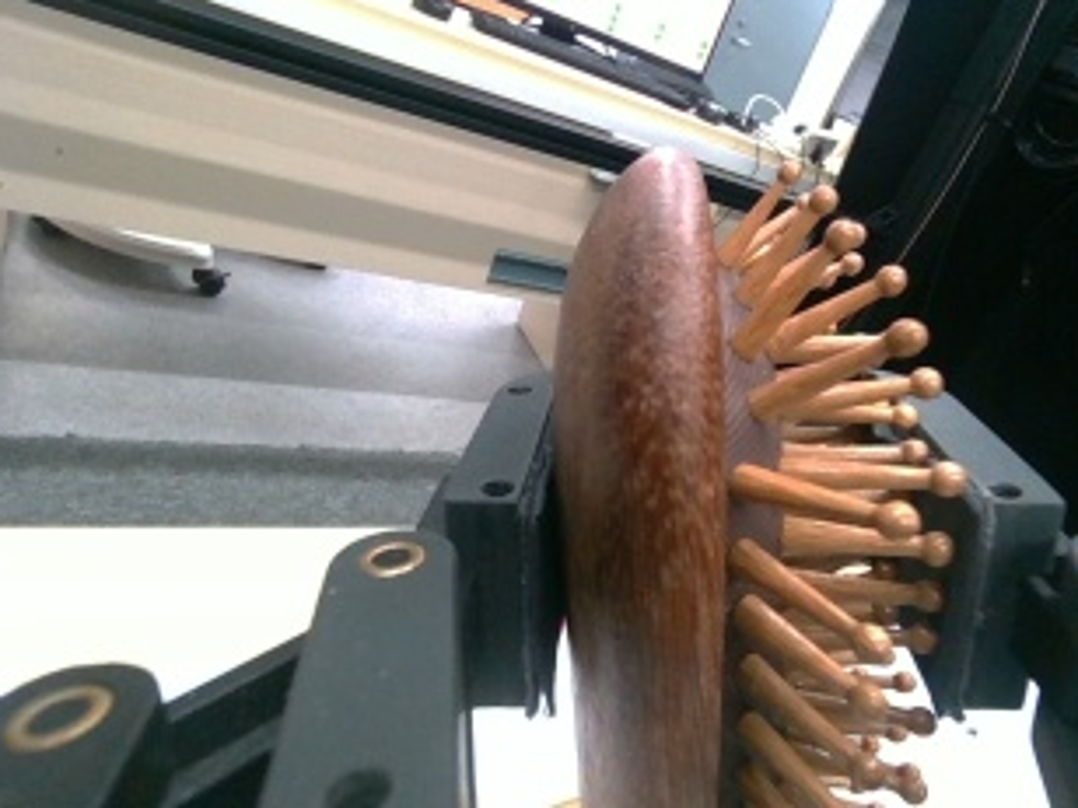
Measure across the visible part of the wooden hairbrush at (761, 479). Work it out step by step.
Real span ≈ 4.5 cm
Edge pixels: (558, 479), (964, 479)
Apparent span = 964 - 558 = 406 px
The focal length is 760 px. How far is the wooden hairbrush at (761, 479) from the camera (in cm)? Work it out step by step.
Distance = focal length · real span / apparent span = 760 · 4.5 / 406 = 8.4 cm
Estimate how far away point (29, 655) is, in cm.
25.4
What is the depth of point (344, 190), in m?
1.211
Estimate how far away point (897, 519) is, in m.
0.082
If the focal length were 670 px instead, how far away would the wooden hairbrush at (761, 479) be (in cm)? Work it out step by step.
Distance = focal length · real span / apparent span = 670 · 4.5 / 406 = 7.4 cm
